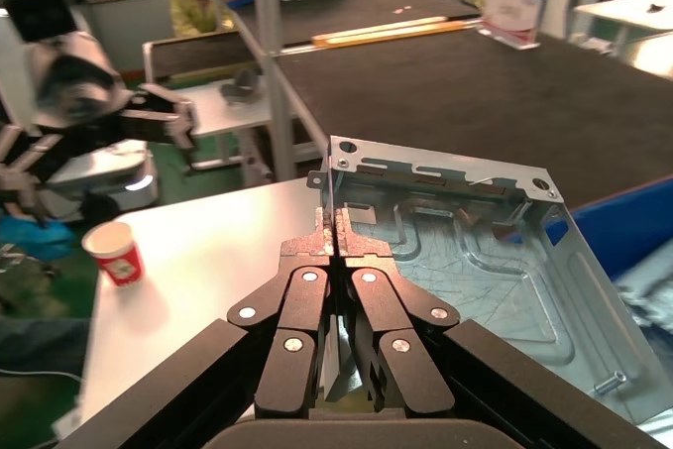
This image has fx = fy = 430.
A ruler laid along the red paper cup would read about one hundred twenty-six millimetres.
The red paper cup has a width of seventy-eight millimetres.
The distance from the camera to the red paper cup comes out to seven hundred seventy-one millimetres.
